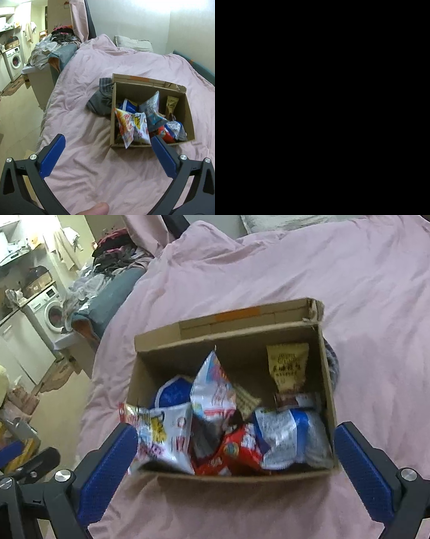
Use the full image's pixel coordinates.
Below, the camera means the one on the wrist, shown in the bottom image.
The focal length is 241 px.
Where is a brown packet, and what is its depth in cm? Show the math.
Pixel: (288, 365)
Opposite edges: (287, 343), (290, 393)
Size in pixels = sqrt((290 - 287)**2 + (393 - 343)**2) = 50 px
True size ~ 6.8 cm
Depth = focal length * true size / size in pixels = 241 * 6.8 / 50 = 32.8 cm
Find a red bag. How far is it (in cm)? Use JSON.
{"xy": [240, 447], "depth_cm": 26.9}
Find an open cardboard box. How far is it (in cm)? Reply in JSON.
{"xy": [325, 378], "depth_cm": 26.5}
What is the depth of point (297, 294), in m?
0.626
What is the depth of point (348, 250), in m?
0.762
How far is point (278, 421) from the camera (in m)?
0.277
